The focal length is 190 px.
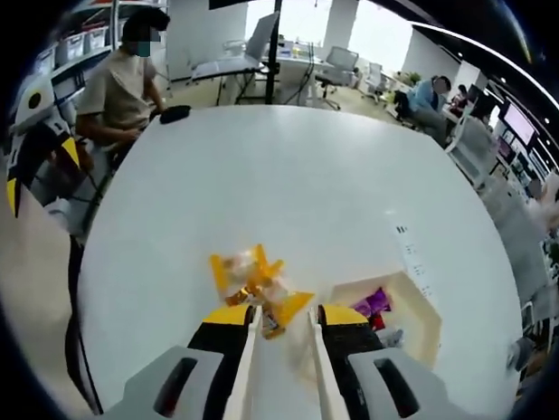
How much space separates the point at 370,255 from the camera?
10.48 inches

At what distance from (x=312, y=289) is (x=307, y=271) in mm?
26

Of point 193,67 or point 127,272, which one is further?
point 193,67

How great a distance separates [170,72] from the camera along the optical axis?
3087mm

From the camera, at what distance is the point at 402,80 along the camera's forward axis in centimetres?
243.8

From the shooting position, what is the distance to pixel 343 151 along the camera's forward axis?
1.417ft

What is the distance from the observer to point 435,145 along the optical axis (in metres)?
0.62

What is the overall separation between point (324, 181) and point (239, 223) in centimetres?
17.9

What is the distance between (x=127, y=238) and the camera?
0.787ft

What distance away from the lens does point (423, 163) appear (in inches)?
18.77

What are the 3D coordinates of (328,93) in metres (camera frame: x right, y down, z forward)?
(0.886, -2.152, 2.984)

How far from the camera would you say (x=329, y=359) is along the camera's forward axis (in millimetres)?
56

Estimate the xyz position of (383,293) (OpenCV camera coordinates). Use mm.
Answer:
(139, 111, 211)

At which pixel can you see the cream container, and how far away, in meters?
(420, 300), 0.196 meters

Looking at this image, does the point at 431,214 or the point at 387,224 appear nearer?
the point at 387,224

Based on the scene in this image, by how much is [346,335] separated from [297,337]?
0.15 metres

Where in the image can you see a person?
(127,79)

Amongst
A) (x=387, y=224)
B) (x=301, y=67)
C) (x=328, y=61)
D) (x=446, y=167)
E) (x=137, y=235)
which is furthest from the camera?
(x=328, y=61)

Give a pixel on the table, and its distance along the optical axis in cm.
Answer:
(264,165), 36.8 cm

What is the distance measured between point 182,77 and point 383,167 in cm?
488.9
